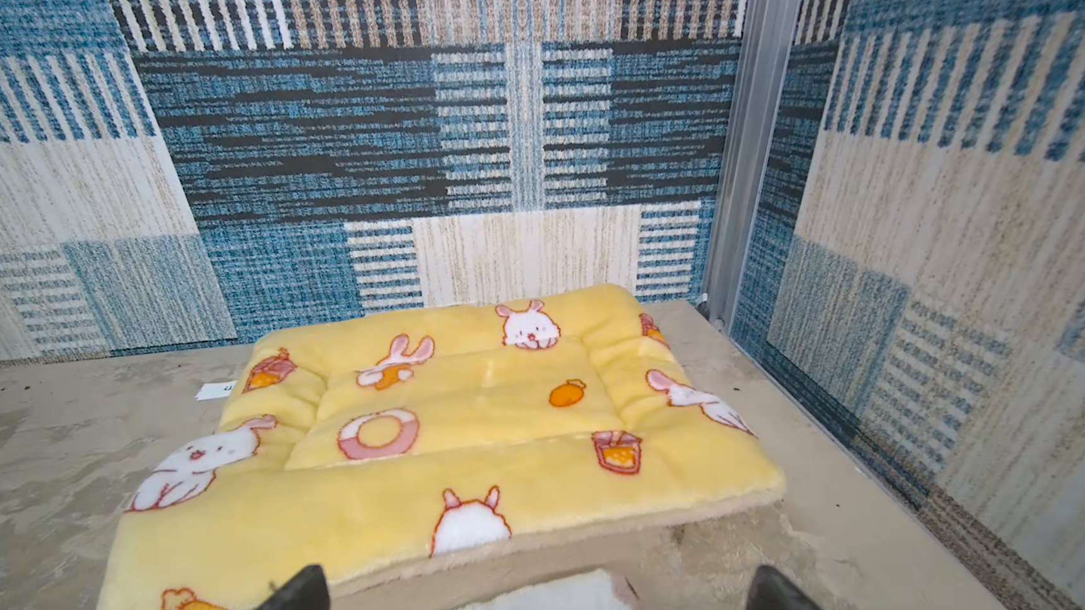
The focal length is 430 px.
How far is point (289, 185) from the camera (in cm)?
42.9
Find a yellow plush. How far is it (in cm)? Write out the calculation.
Pixel: (417, 435)
Endpoints: (130, 503), (688, 380)
Span in pixels = √((688 - 130)² + (503 - 380)²) = 571 px
Real span ≈ 34.8 cm
Distance = focal length · real span / span in pixels = 430 · 34.8 / 571 = 26.2 cm
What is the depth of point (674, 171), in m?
0.469
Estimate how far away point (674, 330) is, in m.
0.458
